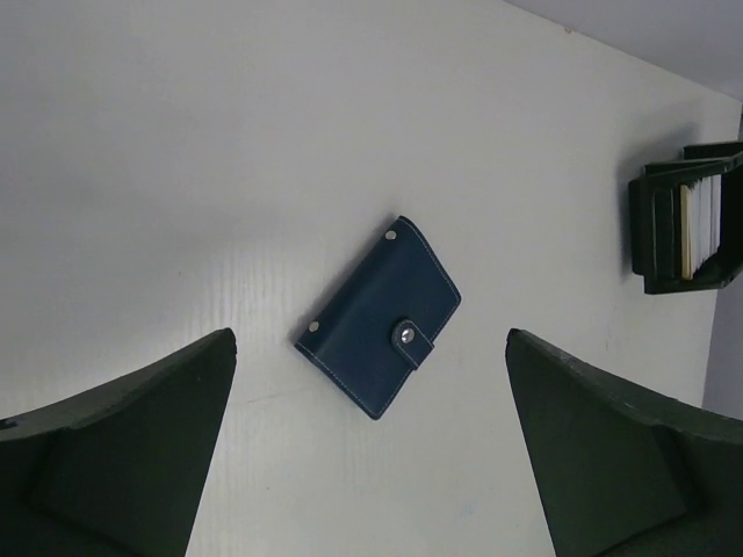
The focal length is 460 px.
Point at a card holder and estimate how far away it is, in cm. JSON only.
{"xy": [380, 319], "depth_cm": 27.4}
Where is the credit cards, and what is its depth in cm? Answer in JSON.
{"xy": [700, 226], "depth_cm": 42.0}
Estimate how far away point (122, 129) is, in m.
0.195
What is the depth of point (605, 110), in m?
0.394
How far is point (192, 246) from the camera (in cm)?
21.8
